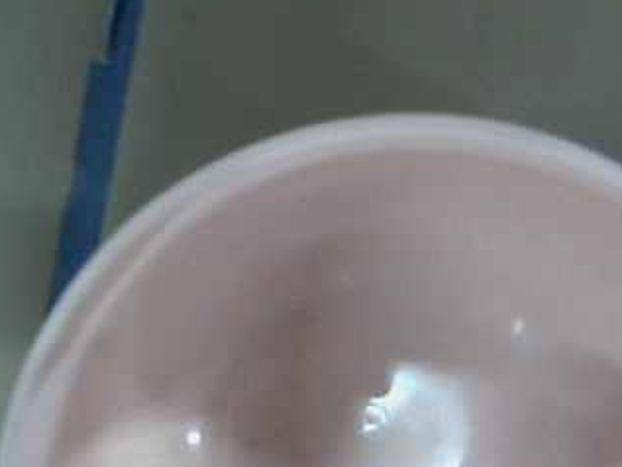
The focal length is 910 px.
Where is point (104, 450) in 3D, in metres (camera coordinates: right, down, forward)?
(-0.044, 0.046, 0.189)

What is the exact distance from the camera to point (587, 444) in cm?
21.4

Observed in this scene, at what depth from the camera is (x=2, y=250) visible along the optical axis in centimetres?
21.6

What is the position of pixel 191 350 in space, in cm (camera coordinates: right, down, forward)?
(-2.7, 2.6, 19.9)

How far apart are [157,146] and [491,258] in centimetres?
8.1

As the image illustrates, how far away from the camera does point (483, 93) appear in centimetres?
21.5

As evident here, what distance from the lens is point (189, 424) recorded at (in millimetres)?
205

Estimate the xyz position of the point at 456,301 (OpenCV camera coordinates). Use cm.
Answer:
(3.3, 1.5, 20.8)

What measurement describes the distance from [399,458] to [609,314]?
0.194 ft

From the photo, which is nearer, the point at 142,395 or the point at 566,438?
the point at 142,395

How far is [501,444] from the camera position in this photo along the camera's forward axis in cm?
21.8

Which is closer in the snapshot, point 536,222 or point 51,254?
point 536,222

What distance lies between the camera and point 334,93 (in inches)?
8.43

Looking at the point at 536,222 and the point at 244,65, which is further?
the point at 244,65

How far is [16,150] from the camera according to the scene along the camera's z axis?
21.3 centimetres

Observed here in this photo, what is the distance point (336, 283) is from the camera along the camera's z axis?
0.675ft

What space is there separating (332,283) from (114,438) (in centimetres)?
5.9

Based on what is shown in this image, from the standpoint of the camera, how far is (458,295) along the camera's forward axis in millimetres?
207

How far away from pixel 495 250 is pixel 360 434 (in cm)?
5.5

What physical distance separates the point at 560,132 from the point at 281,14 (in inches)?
2.78
